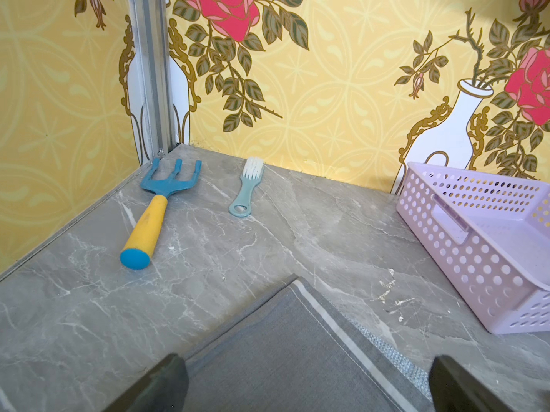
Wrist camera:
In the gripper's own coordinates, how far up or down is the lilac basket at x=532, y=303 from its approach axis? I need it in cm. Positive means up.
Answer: -8.7
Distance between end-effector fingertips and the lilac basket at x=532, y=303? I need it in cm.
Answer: 26.7
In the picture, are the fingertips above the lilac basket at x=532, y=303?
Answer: no
